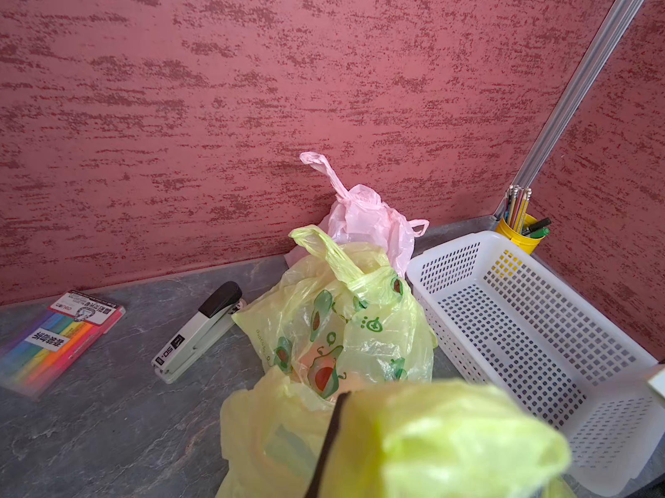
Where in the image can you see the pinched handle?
(454,435)

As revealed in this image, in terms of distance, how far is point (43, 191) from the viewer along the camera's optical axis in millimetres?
402

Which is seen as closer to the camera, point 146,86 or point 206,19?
point 206,19

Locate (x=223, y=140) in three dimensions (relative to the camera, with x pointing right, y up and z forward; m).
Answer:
(-0.160, 0.153, 0.431)

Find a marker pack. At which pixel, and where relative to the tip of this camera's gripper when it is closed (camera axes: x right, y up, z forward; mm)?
[51,336], offset (-398, -65, 329)

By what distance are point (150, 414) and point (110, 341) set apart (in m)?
0.134

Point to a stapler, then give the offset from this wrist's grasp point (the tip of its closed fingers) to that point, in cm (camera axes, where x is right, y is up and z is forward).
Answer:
[198,332], offset (-19.8, -6.3, 32.6)

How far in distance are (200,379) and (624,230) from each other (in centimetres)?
87.7

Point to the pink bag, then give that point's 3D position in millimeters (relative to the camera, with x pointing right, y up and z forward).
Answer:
[367,216], at (57, 49, 443)

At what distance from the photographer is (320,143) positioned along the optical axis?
1.592 feet

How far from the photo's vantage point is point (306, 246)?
28.0 cm

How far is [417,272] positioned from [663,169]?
0.536m

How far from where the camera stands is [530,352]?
19.26 inches

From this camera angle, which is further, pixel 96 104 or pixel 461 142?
pixel 461 142

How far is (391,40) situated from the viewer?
41.5cm

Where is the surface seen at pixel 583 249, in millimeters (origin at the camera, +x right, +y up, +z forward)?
(629, 0, 652)

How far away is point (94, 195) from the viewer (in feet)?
1.401

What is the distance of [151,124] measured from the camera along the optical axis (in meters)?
0.390

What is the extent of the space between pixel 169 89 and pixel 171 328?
325 mm

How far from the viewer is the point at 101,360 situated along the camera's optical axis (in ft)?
1.395

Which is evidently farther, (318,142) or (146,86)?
(318,142)
